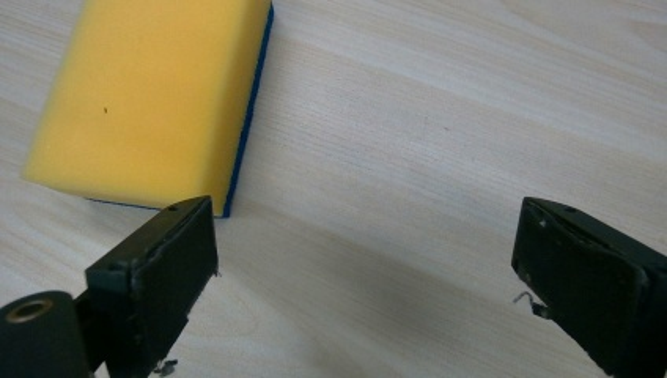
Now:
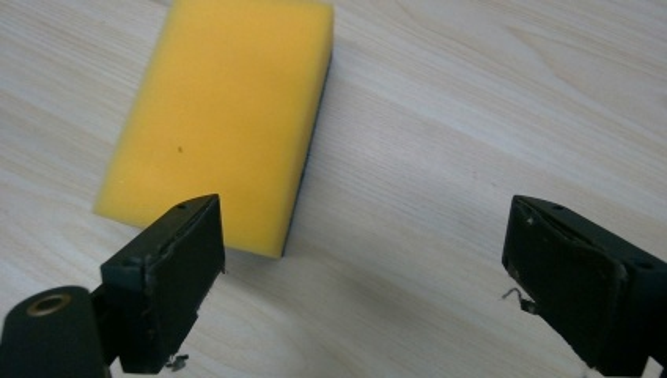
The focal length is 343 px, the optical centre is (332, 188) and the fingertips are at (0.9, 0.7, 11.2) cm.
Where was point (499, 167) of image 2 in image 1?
[451, 110]
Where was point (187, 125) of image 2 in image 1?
[112, 86]
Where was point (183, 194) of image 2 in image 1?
[111, 155]
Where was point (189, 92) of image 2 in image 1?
[113, 54]
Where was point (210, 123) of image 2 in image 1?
[134, 82]
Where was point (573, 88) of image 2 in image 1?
[530, 23]
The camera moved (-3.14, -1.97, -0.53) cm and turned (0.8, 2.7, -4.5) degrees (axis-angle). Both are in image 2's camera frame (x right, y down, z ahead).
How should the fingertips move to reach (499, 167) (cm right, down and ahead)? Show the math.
Same point in image 1: (451, 110)
Lens distortion: small
Corrected for the turn = (451, 110) rotated by (-0.8, -2.7, 4.5) degrees = (438, 125)
Shift in x = 438 - 499 = -61 px
Pixels from centre = 438 - 332 = 106 px
Depth = (focal length * move right - pixels from centre * move ahead) / shift = (343 * (-3.14) - 106 * (-0.53)) / (-61) = (-1077.02 - (-56.18)) / (-61) = -1020.84 / (-61) = 16.7 cm
Right of the camera = (x - centre x) * depth / focal length = (499 - 332) * 16.7 / 343 = 8.1 cm
Down from the camera = (y - centre y) * depth / focal length = (167 - 188) * 16.7 / 343 = -1.0 cm
From the fingertips = (right, down, depth) - fingertips = (8.1, -1.0, 16.7) - (0.9, 0.7, 11.2) = (7.2, -1.7, 5.5) cm
Would closing now pinch that exact spot? no
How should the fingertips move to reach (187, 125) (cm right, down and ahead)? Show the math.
Same point in image 1: (112, 86)
Lens distortion: small
Corrected for the turn = (112, 86) rotated by (-0.8, -2.7, 4.5) degrees = (98, 70)
Shift in x = 98 - 187 = -89 px
Pixels from centre = 98 - 332 = -234 px
Depth = (focal length * move right - pixels from centre * move ahead) / shift = (343 * (-3.14) - (-234) * (-0.53)) / (-89) = (-1077.02 - 124.02) / (-89) = -1201.04 / (-89) = 13.5 cm
Right of the camera = (x - centre x) * depth / focal length = (187 - 332) * 13.5 / 343 = -5.7 cm
Down from the camera = (y - centre y) * depth / focal length = (125 - 188) * 13.5 / 343 = -2.5 cm
From the fingertips = (right, down, depth) - fingertips = (-5.7, -2.5, 13.5) - (0.9, 0.7, 11.2) = (-6.6, -3.2, 2.3) cm
Would closing now pinch that exact spot? no
